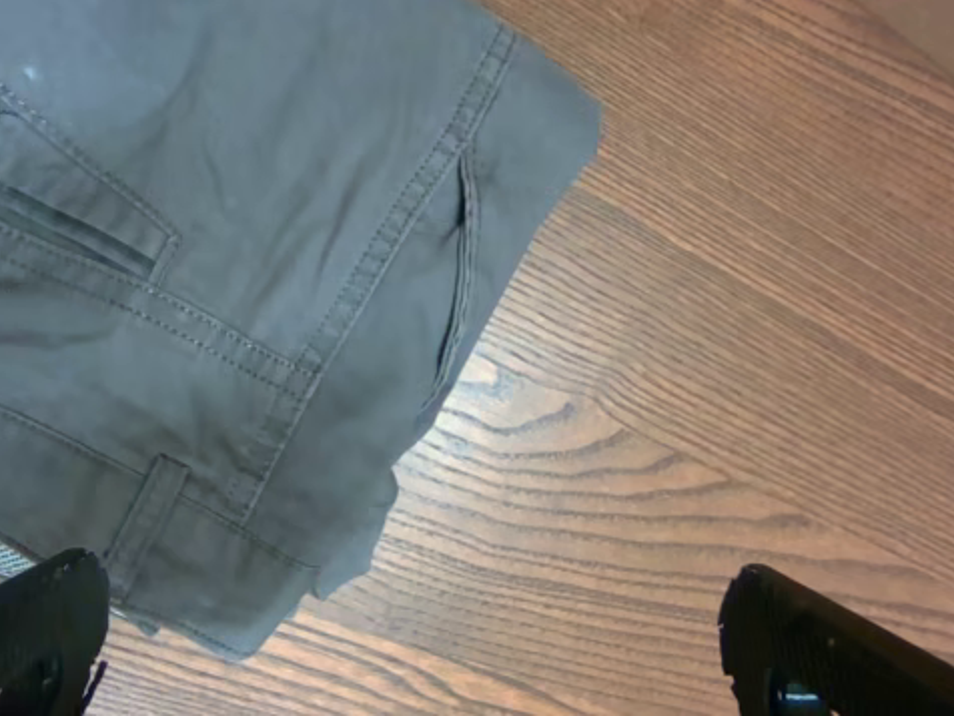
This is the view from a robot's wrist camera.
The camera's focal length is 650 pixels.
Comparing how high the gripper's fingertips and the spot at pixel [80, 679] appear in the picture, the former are higher.
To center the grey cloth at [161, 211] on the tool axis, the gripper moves 8.4 centimetres left and 2.1 centimetres up.
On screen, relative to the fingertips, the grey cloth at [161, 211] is higher.
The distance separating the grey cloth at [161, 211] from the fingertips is 16.5 centimetres.
